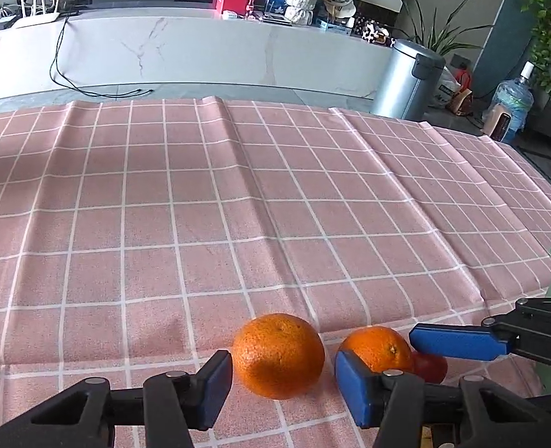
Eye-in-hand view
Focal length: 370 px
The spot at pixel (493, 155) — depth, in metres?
0.577 metres.

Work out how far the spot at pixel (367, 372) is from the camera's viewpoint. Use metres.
0.108 metres.

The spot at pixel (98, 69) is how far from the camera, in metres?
1.343 metres.

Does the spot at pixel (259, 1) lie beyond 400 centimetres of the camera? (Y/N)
N.

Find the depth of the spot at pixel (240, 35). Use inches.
57.6 inches.

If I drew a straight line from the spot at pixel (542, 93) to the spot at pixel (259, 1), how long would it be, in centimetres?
211.2 centimetres.

